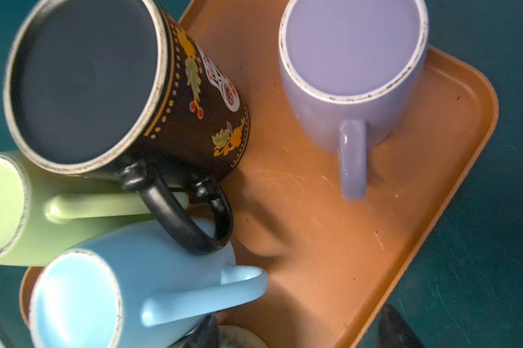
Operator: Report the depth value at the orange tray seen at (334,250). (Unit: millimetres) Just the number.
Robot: 210
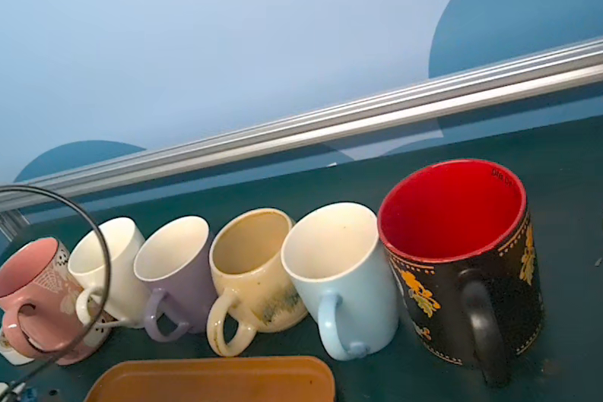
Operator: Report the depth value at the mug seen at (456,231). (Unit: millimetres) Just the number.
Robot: 425
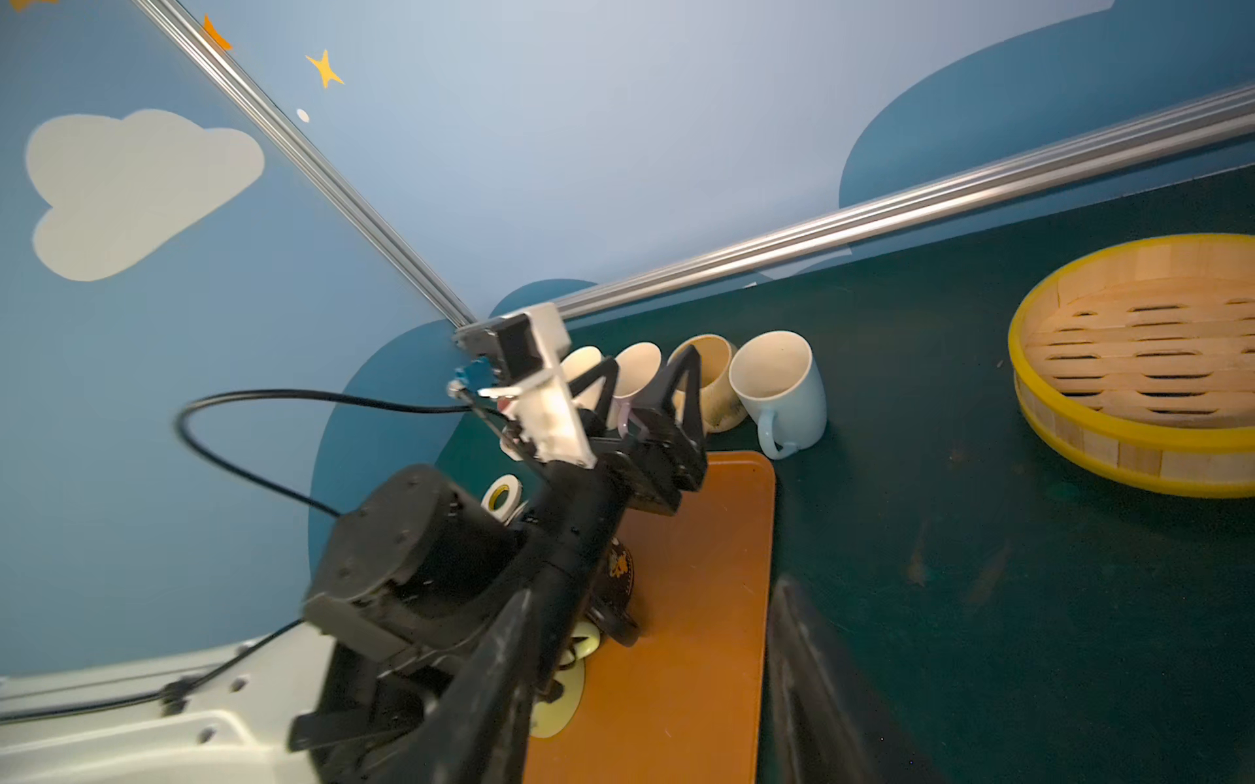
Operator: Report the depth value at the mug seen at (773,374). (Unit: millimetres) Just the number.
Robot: 471
